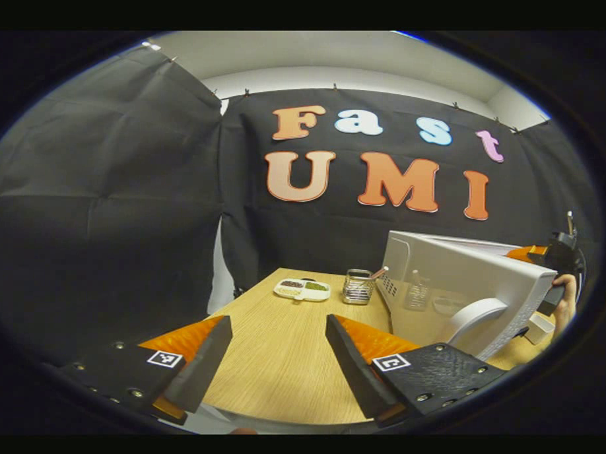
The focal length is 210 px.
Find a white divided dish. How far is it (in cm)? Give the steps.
Position in the image: (303, 288)
Endpoints: (273, 287), (330, 291)
Apparent size = √((330 - 273)² + (291 - 287)²) = 57 px
True size ≈ 17.8 cm
Depth = focal length · true size / apparent size = 210 · 17.8 / 57 = 65.6 cm
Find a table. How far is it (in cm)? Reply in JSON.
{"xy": [277, 371], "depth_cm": 26.5}
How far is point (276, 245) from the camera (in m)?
1.021
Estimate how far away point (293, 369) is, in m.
0.271
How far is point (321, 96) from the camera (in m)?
0.867
